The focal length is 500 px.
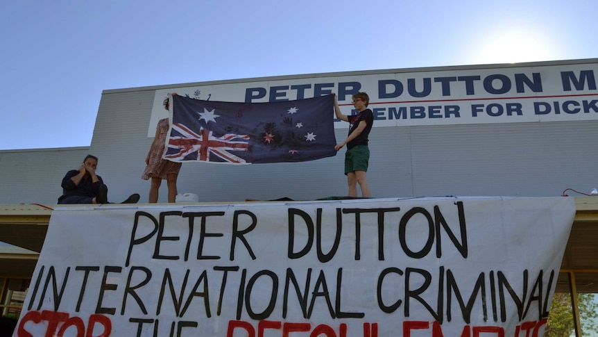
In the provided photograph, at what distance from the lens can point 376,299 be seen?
4344mm

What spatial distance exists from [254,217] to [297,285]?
0.83 metres

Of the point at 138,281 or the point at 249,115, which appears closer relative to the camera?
the point at 138,281

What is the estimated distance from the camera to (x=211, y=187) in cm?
759

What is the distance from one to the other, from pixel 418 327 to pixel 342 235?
104 centimetres

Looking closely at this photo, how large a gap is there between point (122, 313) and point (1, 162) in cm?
569

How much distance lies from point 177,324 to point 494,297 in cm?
280

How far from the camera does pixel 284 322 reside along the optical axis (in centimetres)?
441

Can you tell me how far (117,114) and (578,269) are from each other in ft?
23.9

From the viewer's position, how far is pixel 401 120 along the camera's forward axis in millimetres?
7402

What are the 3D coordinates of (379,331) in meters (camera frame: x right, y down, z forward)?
(0.68, 1.38, 4.23)

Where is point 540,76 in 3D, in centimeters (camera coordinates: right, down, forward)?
(356, -136, 738)

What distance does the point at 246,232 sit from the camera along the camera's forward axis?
487cm

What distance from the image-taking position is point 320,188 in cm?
723

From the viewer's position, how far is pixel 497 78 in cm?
745

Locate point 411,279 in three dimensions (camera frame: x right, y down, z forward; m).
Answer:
(0.98, 0.97, 4.38)

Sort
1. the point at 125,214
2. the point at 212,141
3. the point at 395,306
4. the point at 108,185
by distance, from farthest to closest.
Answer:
1. the point at 108,185
2. the point at 212,141
3. the point at 125,214
4. the point at 395,306

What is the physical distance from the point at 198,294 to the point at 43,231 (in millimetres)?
2763

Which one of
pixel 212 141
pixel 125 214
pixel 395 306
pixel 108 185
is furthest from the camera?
pixel 108 185

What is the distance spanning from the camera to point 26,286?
10.6 m

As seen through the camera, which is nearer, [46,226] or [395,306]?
[395,306]

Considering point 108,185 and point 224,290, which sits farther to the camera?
point 108,185

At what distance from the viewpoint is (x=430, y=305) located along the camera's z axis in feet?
14.0
